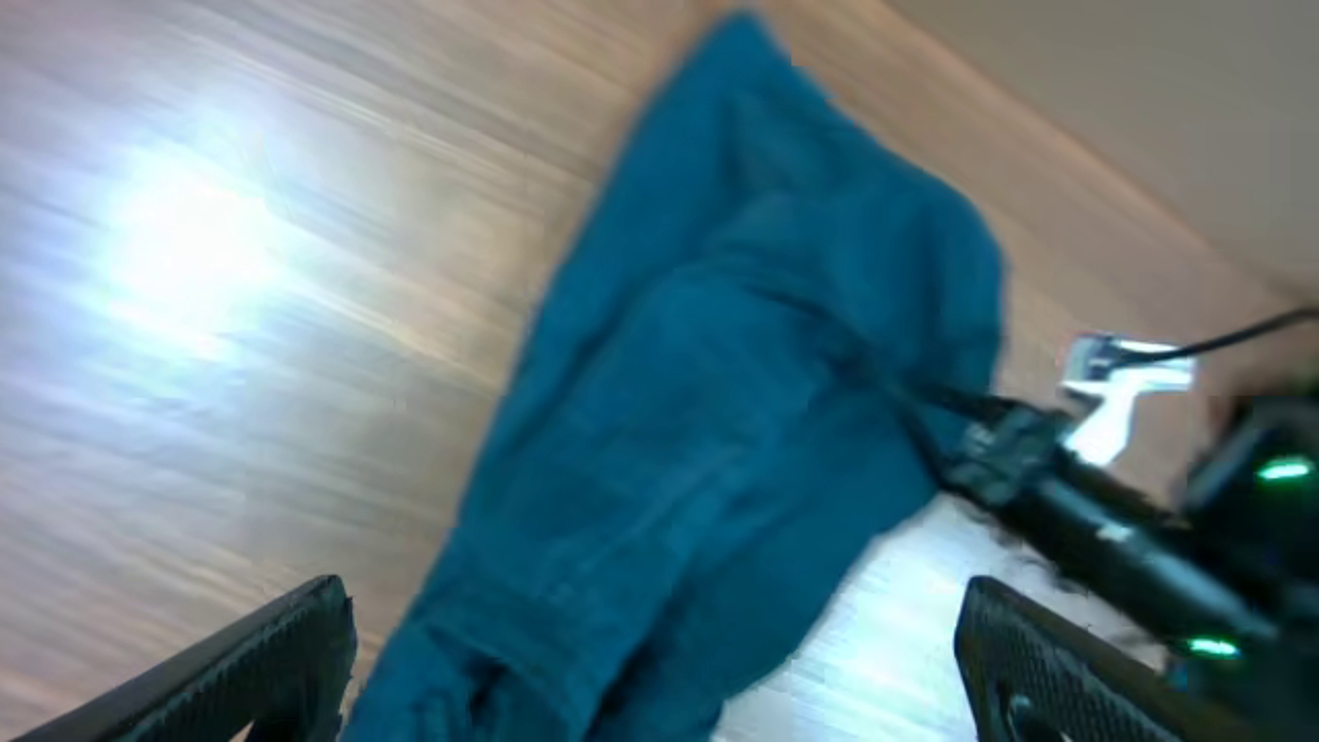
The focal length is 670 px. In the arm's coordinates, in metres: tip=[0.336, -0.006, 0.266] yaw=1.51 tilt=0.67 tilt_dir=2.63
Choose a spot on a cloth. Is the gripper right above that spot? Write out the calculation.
Cloth: at (697, 473)
Where the gripper would land: (488, 501)
Error right in the image ≈ 0.112 m
Error up in the image ≈ 0.016 m
Image right, in the arm's axes = (cos(yaw), sin(yaw)) = (cos(1.51), sin(1.51)) = (0.061, 0.998)
Image up, in the arm's axes = (-sin(yaw), cos(yaw)) = (-0.998, 0.061)
Move = error right × image right + error up × image up = 0.112 × (0.061, 0.998) + 0.016 × (-0.998, 0.061) = (-0.009, 0.113) m
Goal = tip + move = (0.336, -0.006) + (-0.009, 0.113) = (0.327, 0.107) m
Length of the move = √((-0.009)² + 0.113²) = 0.113 m
Lined up (within 0.02 m)? 0.113 ≥ 0.02, so no
